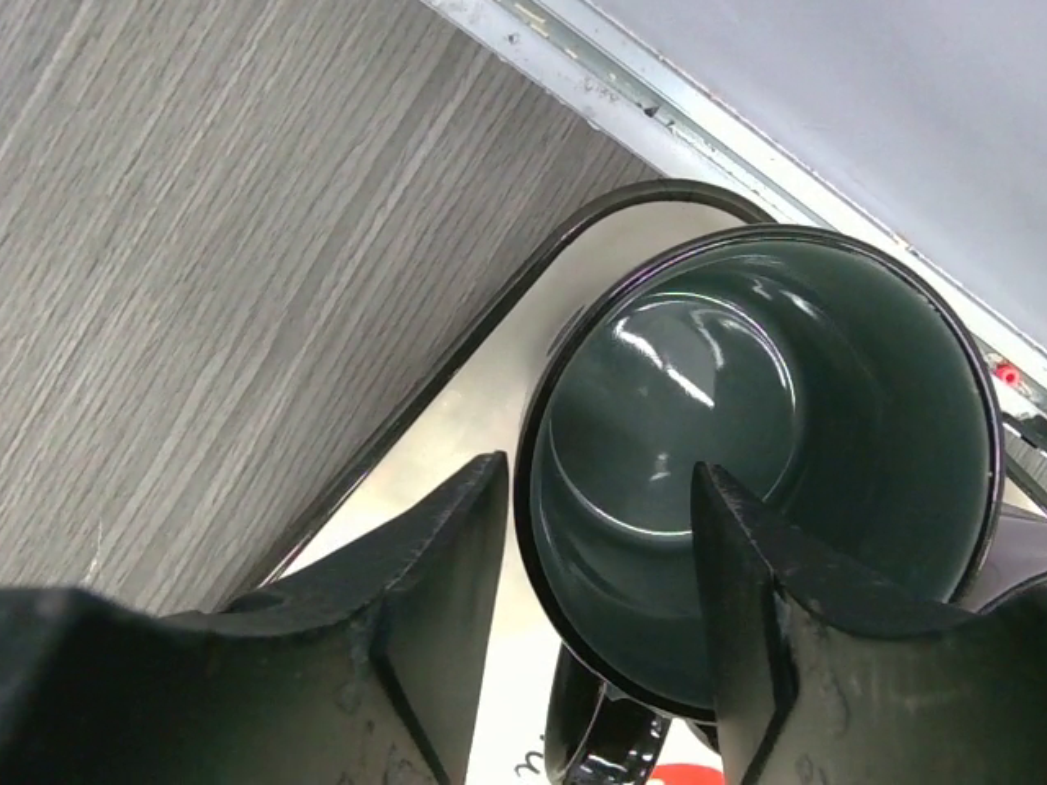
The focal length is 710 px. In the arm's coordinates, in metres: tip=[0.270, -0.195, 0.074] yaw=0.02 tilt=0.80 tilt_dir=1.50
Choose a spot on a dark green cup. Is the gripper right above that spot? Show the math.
Dark green cup: pixel (769, 358)
Going straight down, the gripper lands at: (581, 444)
Offset right in the image ≈ 0.050 m
Offset up in the image ≈ 0.023 m
Image right, in the arm's axes = (cos(yaw), sin(yaw)) = (cos(0.02), sin(0.02)) = (1.000, 0.020)
Image up, in the arm's axes = (-sin(yaw), cos(yaw)) = (-0.020, 1.000)
Move = offset right * image right + offset up * image up = 0.050 * (1.000, 0.020) + 0.023 * (-0.020, 1.000) = (0.050, 0.024) m
New position = tip + move = (0.270, -0.195) + (0.050, 0.024) = (0.320, -0.171) m
Length of the move = sqrt(0.050^2 + 0.024^2) = 0.055 m
Lined up (within 0.02 m)? 0.055 >= 0.02, so no
